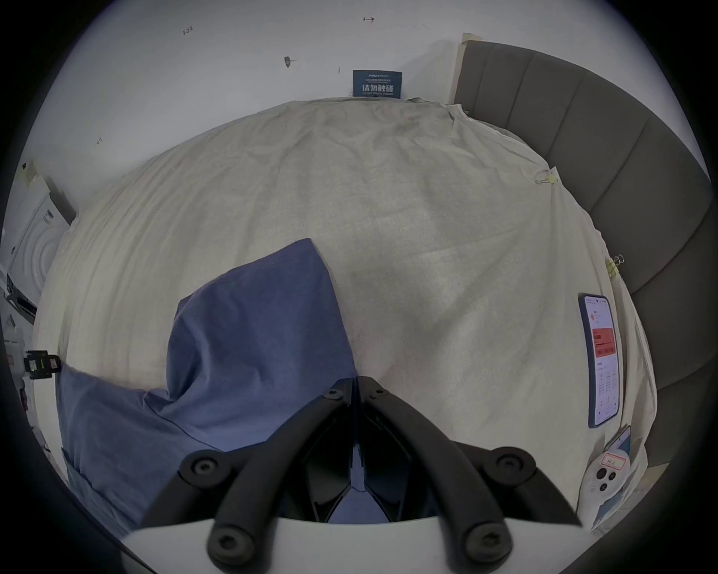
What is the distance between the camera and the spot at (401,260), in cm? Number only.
18.6

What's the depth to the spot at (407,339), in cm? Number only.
15.4

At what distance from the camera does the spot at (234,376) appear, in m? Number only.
0.135

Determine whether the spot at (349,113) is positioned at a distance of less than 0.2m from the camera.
nope

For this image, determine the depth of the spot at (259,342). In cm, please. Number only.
14.9

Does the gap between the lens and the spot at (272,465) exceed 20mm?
yep

